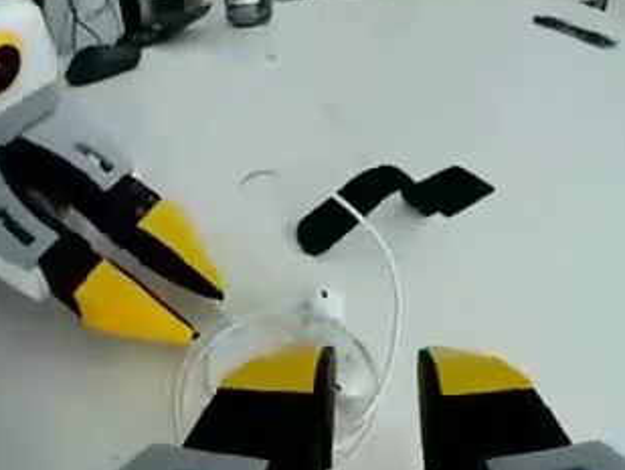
Seen from the camera, pixel x=350, y=462 lies at a depth of fourteen centimetres.
From the camera's viewpoint, the farther of pixel x=87, y=321 and pixel x=609, y=59 is pixel x=609, y=59.
The distance from the camera to pixel x=114, y=118 is thirty-five centimetres.
Pixel x=395, y=33 lies at roughly fifty-one centimetres from the camera.
